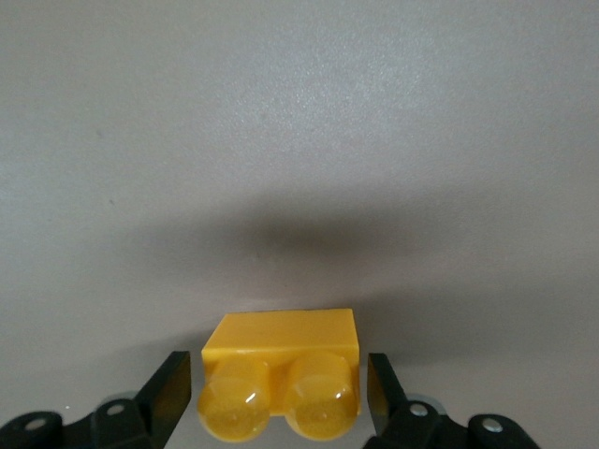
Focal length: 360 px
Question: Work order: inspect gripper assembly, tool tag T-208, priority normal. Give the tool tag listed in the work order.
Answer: T-208

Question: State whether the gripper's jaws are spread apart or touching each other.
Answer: spread apart

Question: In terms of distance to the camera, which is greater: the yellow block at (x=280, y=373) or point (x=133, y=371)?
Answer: point (x=133, y=371)

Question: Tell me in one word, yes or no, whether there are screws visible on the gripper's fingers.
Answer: yes

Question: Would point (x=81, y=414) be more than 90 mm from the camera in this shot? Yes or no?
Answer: yes

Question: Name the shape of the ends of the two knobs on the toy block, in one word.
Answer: round

